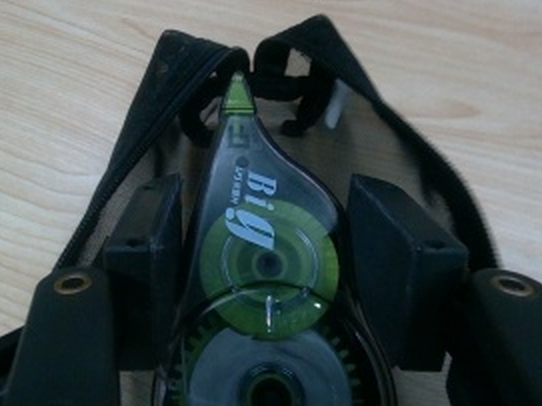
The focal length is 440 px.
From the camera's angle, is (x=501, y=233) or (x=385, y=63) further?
(x=385, y=63)

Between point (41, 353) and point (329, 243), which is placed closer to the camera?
point (41, 353)

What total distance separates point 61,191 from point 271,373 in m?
0.149

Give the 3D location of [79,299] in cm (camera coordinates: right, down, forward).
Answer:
(-2.9, 1.4, 6.2)

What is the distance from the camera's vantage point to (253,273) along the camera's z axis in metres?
0.081

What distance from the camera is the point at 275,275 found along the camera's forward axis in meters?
0.082

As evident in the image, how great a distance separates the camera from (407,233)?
78 mm

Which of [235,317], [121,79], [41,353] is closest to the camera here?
[41,353]

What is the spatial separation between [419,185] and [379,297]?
0.403 ft

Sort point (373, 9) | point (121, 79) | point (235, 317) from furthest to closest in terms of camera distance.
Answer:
point (373, 9)
point (121, 79)
point (235, 317)

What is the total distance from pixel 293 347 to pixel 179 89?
0.085m

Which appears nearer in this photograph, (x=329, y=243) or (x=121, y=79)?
(x=329, y=243)

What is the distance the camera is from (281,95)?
0.178 metres

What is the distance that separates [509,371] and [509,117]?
0.623 ft

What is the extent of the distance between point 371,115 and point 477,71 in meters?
0.063

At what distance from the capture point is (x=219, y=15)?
24.0 cm

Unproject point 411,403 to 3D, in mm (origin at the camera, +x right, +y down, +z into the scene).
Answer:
(48, 69, 158)

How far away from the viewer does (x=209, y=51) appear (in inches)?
5.58

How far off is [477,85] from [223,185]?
0.184 meters

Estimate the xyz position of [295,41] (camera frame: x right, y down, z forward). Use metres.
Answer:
(0.008, -0.055, 0.149)

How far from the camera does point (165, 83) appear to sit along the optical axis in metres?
0.132

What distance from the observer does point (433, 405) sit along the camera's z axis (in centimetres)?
15.8

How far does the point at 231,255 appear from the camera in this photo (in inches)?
3.24
